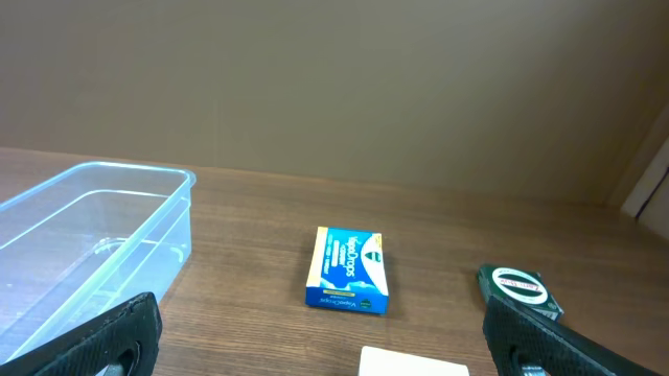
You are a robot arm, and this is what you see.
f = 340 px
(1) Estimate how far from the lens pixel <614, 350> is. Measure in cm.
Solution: Roughly 32.9 cm
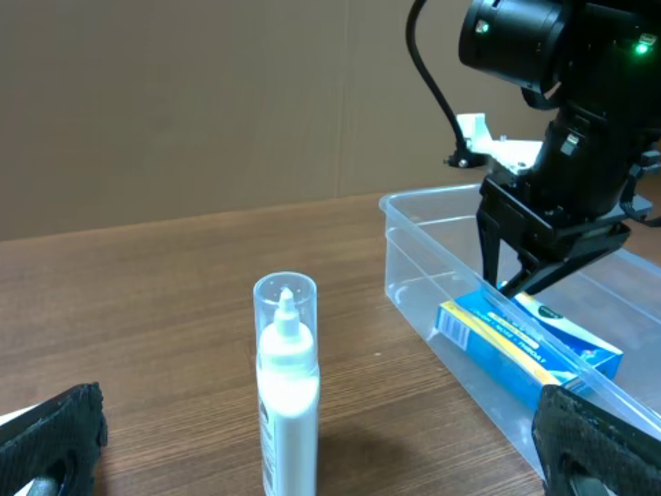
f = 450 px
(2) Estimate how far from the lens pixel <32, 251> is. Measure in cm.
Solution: Roughly 51.1 cm
